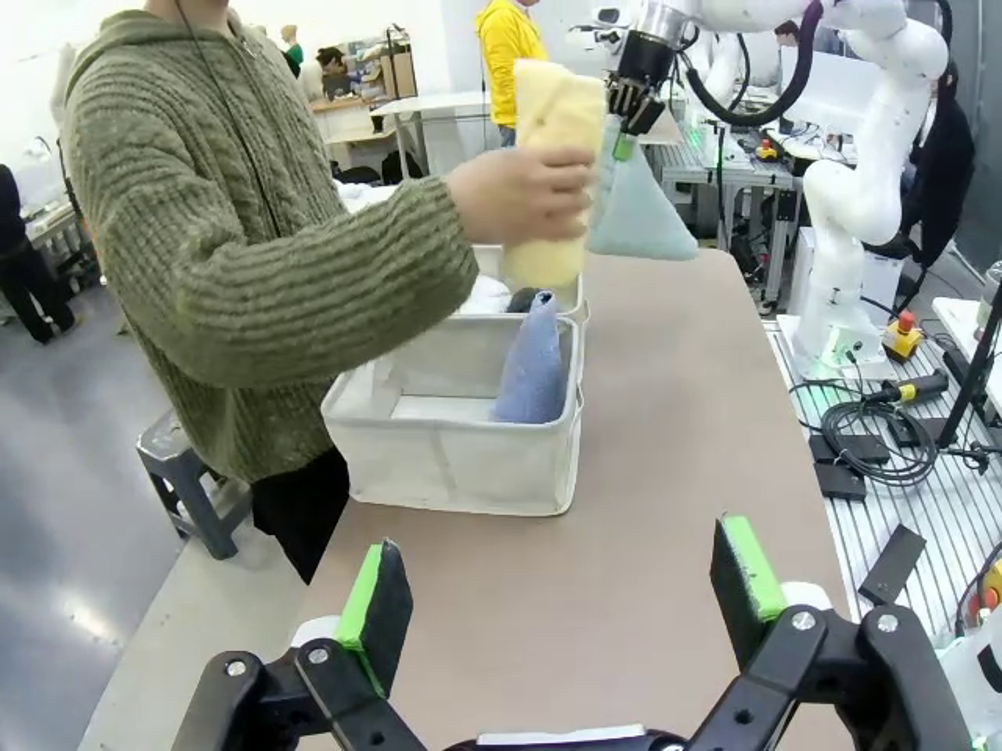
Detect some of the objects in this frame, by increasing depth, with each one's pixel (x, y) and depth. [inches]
- white fabric storage bin: [412, 426]; 23.3 in
- blue cloth: [533, 390]; 25.9 in
- blue cloth: [633, 215]; 30.2 in
- white cloth: [489, 296]; 37.5 in
- gray plastic stool: [176, 471]; 59.8 in
- cardboard box: [400, 82]; 160.3 in

